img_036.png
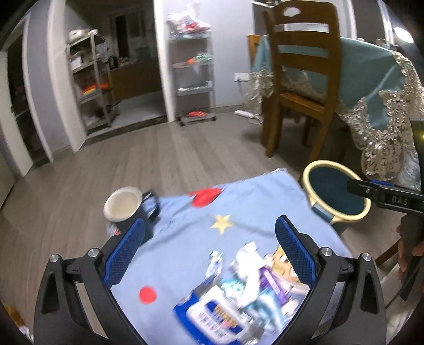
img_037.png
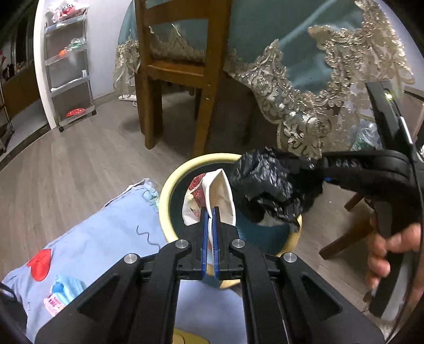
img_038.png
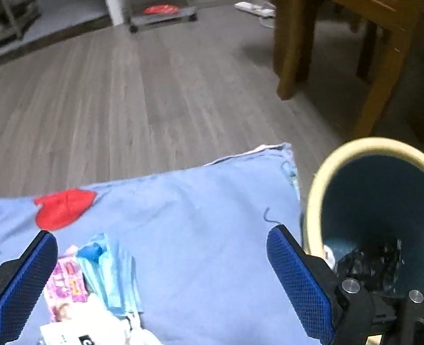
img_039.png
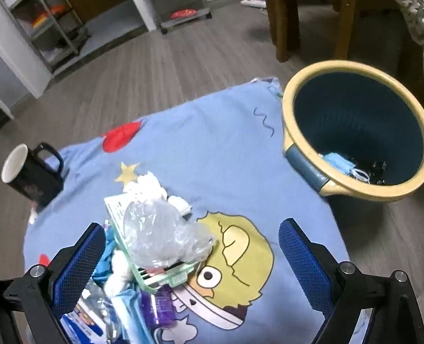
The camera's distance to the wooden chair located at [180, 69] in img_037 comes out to 42 centimetres.
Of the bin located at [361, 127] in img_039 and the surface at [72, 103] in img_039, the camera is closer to the bin located at [361, 127] in img_039.
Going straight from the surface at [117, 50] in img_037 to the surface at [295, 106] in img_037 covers 72 centimetres.
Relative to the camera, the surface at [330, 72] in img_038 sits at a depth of 87 centimetres.
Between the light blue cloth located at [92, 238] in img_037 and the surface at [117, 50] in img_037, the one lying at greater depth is the surface at [117, 50] in img_037.
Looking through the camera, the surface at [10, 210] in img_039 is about 73 centimetres away.
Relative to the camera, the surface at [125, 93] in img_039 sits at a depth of 90 centimetres.
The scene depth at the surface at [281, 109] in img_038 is 75 centimetres.
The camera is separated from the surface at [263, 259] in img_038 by 26 centimetres.
